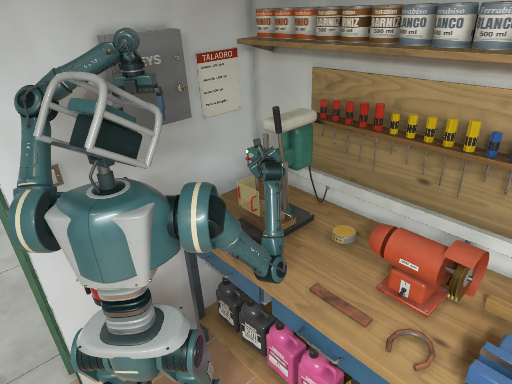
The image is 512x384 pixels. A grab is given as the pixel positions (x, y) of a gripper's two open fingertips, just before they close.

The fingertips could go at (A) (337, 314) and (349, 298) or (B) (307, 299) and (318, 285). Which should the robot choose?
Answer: A

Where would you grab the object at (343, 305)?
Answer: [[335, 310], [348, 300]]

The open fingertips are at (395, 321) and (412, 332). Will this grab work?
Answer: No

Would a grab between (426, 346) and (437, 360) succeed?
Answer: No

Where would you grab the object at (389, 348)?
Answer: [[423, 350], [440, 356]]

